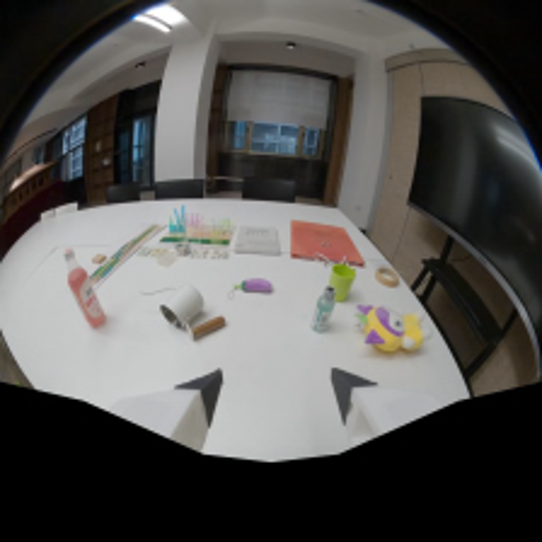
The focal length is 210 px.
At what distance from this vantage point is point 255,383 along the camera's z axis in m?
0.367

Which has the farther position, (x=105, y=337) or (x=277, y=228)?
(x=277, y=228)

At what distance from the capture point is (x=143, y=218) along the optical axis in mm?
1035

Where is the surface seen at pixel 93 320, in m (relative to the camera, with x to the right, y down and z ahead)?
(-0.454, 0.123, 0.381)

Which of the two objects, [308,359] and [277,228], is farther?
[277,228]

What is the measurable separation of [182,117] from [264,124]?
2.403 meters

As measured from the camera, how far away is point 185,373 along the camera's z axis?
14.24 inches

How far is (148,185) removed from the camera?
447.8 cm

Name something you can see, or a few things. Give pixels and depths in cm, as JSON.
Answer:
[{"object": "white tea pot", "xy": [182, 306], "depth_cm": 43.4}]

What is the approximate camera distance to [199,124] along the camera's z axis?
2251 millimetres

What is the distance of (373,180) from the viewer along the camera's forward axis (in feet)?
8.409

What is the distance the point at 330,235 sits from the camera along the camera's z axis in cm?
98.0

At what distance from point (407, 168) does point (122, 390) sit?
2.880m

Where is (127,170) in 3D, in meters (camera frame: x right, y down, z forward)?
(-3.839, -2.721, 4.135)

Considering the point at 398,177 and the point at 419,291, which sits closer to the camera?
the point at 419,291

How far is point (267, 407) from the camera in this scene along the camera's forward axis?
325 millimetres

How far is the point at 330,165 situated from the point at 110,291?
444.1 cm

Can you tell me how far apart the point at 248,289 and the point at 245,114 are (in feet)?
15.448
